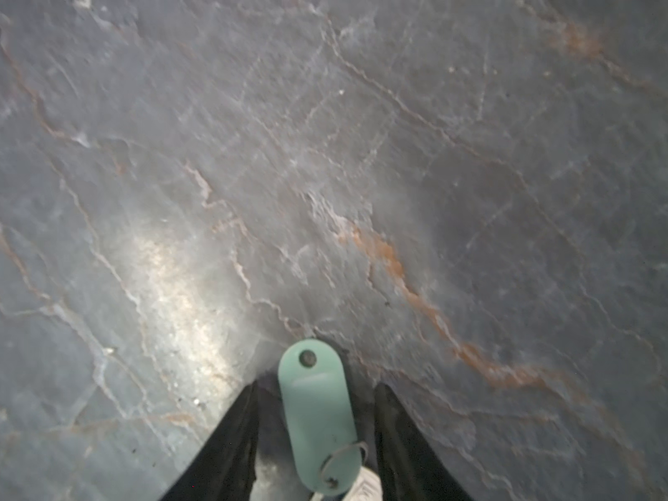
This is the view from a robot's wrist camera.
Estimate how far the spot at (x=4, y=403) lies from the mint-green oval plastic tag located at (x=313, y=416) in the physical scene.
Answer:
0.106m.
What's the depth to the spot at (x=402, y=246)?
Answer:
0.101m.
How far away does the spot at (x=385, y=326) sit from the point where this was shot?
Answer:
0.101m.
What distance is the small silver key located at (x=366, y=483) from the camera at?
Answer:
0.102m.
